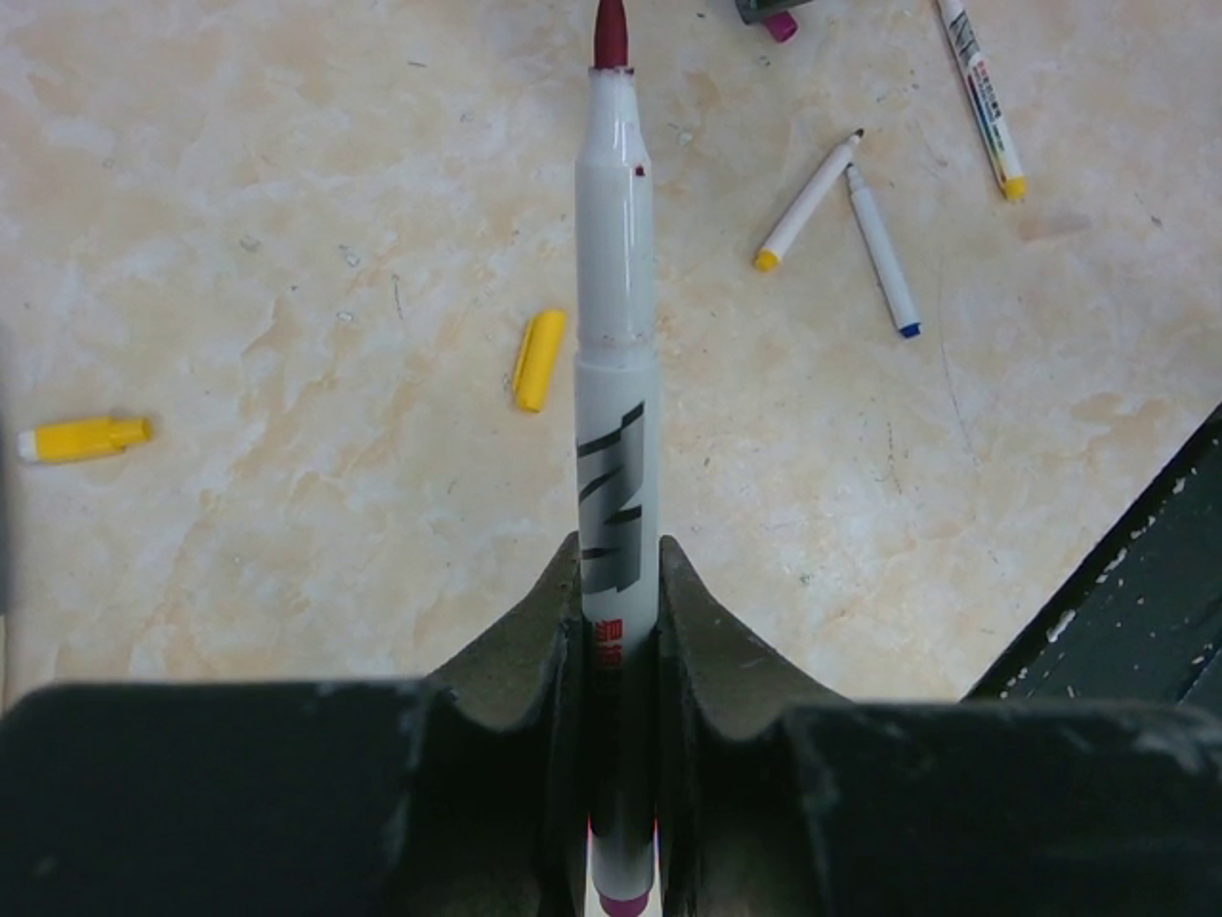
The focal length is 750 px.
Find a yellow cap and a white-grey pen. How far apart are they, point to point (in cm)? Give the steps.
Yellow cap: at (541, 344), depth ≈ 30.0 cm
White-grey pen: at (888, 268), depth ≈ 33.4 cm
Offset across the image ≈ 15.8 cm
Depth offset = 33.4 - 30.0 = 3.4 cm
Straight-line distance = √(offset across the image² + depth offset²) = √(15.8² + 3.4²) = 16.2 cm
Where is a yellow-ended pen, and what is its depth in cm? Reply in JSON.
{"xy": [982, 96], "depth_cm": 35.4}
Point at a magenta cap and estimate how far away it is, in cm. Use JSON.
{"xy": [783, 27], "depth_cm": 34.1}
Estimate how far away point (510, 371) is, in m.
0.306
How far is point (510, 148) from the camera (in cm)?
32.0
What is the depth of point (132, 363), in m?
0.282
